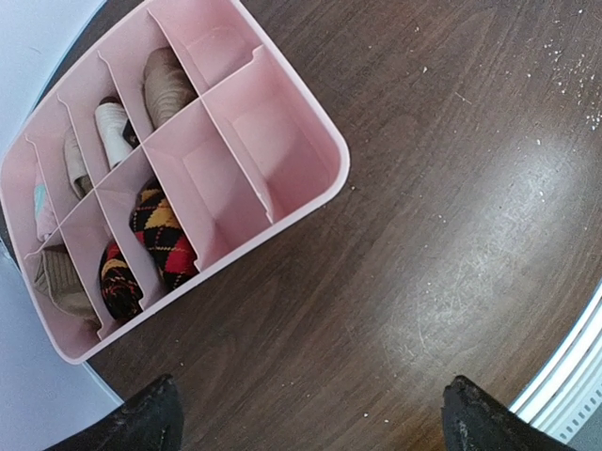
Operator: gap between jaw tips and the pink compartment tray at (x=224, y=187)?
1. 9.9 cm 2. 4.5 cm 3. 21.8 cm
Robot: 3. 21.8 cm
